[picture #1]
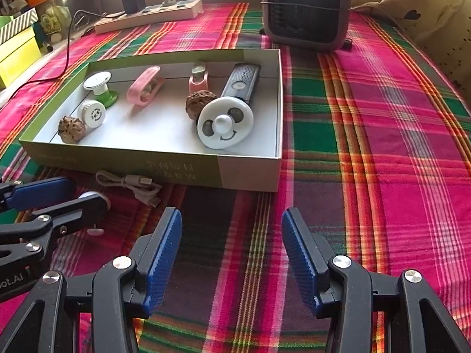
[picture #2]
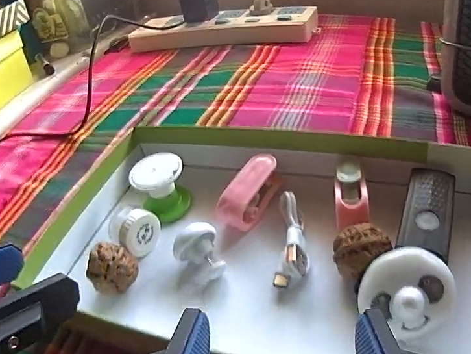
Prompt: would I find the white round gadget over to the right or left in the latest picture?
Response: Right

